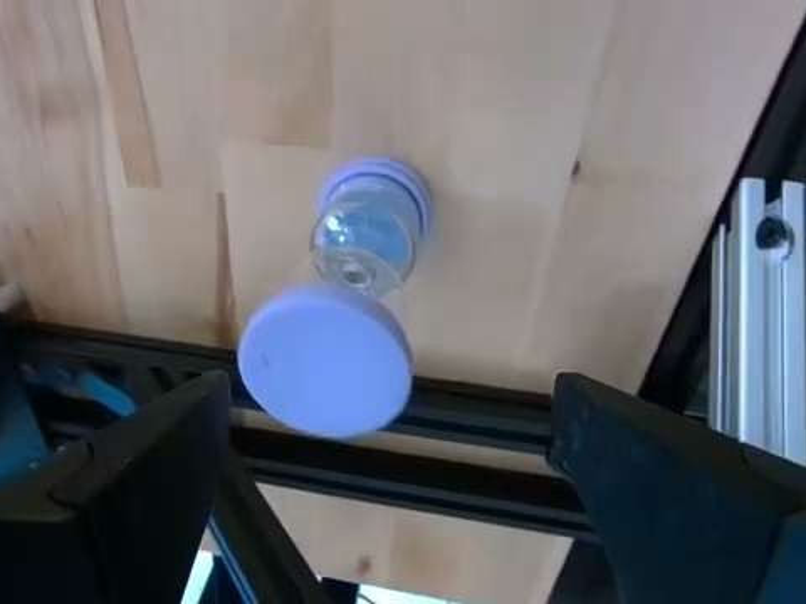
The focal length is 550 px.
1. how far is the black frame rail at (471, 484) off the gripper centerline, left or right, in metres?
Right 0.055 m.
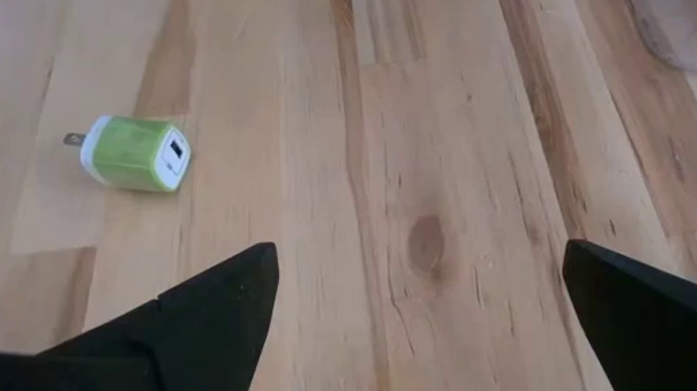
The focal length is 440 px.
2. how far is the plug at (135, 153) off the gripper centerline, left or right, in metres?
Left 0.124 m.
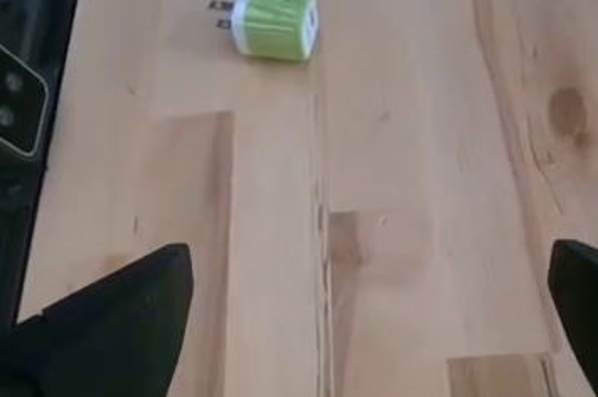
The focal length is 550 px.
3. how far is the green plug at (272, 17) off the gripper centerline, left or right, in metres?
Left 0.038 m.
